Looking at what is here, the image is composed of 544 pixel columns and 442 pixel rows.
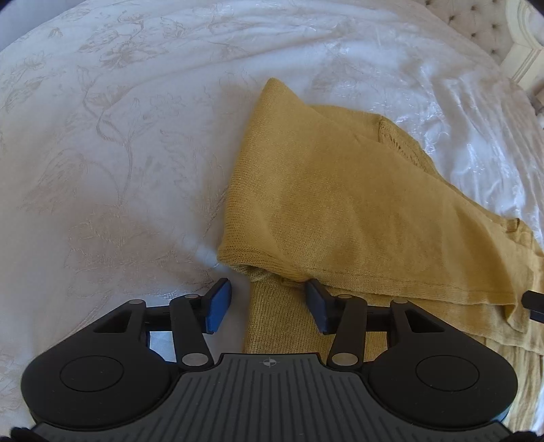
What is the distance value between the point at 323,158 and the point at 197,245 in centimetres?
10.1

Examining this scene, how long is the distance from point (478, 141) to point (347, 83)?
0.222 meters

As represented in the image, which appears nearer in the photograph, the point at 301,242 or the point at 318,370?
the point at 318,370

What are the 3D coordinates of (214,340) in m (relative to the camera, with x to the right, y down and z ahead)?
(-0.029, 0.060, 0.123)

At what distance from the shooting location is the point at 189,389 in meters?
0.049

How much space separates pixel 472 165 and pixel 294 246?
0.881 feet

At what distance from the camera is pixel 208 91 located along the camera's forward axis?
0.625 ft

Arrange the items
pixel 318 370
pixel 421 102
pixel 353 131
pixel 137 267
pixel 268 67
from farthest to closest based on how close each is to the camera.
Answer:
1. pixel 421 102
2. pixel 268 67
3. pixel 353 131
4. pixel 137 267
5. pixel 318 370

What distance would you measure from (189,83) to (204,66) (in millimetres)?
33

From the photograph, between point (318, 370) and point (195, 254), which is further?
point (195, 254)

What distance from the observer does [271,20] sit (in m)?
0.279

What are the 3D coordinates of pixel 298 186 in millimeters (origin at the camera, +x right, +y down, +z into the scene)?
(18, -25, 152)

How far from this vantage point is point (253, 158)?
14.5 centimetres

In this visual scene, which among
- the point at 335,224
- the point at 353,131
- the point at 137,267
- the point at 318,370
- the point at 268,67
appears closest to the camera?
the point at 318,370

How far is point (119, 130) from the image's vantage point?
0.158m

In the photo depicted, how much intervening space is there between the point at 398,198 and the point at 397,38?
512mm

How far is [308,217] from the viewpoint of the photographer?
145 millimetres

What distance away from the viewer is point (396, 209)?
0.522 feet

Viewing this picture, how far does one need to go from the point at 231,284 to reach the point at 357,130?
163 millimetres

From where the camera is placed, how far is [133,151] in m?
0.154

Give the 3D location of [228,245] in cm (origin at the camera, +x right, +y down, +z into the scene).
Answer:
(-2.0, 1.0, 12.7)

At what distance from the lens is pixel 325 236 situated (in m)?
0.143
